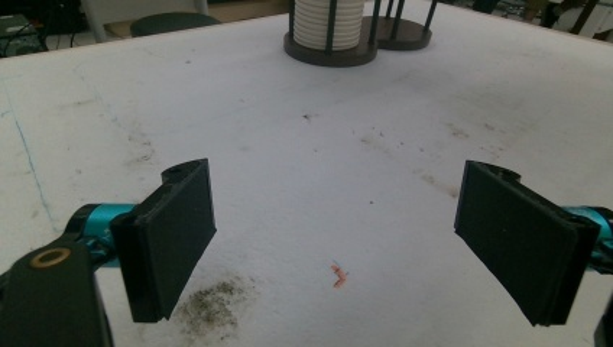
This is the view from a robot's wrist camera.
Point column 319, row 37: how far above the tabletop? 26 millimeters
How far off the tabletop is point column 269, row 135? 0 millimeters
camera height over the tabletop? 124 millimeters
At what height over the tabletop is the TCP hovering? 46 millimeters
